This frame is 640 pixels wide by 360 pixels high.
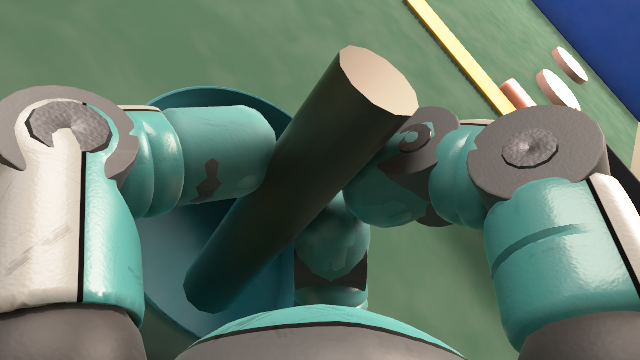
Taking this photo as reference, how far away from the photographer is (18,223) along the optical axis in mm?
60

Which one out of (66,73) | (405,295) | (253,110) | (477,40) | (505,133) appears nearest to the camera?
(505,133)

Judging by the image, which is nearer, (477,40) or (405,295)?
(405,295)

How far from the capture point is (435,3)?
609 mm

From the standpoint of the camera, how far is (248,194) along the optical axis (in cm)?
10.9

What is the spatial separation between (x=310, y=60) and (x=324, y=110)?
0.273 metres

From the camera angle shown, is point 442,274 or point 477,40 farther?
point 477,40

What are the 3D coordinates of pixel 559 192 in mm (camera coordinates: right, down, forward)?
(38, 2, 68)

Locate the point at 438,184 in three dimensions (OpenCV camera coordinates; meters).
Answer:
(0.025, 0.001, 0.088)

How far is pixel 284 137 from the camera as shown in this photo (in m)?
0.098

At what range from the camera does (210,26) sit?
29.7 centimetres

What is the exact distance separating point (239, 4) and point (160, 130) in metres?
0.280

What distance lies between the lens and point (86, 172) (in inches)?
2.72

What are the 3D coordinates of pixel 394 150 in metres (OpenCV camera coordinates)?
(0.017, -0.007, 0.096)

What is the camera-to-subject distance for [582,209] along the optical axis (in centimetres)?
6.5

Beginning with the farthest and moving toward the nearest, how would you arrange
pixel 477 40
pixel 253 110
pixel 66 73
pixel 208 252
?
pixel 477 40
pixel 66 73
pixel 208 252
pixel 253 110

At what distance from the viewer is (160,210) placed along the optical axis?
88mm

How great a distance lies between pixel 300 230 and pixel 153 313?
1.94 inches

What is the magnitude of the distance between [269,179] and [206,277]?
1.90 inches

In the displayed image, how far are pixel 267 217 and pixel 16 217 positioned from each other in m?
0.055

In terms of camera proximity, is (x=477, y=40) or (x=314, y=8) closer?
(x=314, y=8)

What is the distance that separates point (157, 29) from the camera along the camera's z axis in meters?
0.266

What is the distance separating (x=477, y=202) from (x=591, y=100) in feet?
3.033
